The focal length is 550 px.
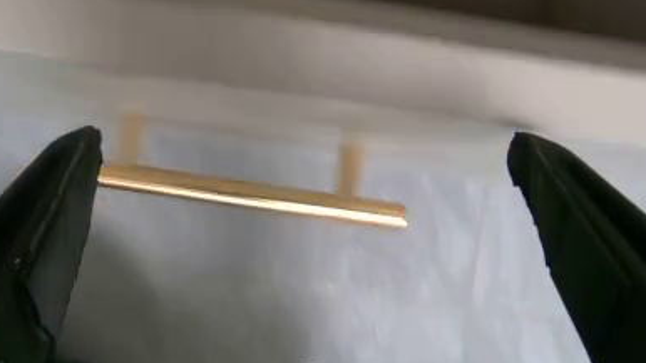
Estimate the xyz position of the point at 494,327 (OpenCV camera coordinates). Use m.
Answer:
(0.205, 0.177, 0.695)

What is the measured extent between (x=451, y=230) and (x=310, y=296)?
0.190 m

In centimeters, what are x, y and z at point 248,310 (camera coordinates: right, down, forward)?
(-9.1, 15.4, 65.4)

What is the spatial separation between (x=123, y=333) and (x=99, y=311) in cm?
3.8

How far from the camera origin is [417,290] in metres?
0.681

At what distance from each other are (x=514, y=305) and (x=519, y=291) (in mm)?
17

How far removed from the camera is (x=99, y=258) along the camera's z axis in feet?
2.051

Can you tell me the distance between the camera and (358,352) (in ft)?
2.195

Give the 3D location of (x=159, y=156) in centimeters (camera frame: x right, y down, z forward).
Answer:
(-19.7, -3.0, 63.9)

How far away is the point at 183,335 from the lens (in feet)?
2.117

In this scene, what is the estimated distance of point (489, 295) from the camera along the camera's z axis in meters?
0.695

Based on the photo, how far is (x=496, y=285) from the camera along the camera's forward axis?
69.7 centimetres

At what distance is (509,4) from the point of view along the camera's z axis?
0.330m

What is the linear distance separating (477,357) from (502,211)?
0.179 metres

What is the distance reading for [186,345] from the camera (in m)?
0.646

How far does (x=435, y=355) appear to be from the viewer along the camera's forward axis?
683mm

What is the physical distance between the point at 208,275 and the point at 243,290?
0.149ft

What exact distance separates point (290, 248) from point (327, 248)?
0.044 meters
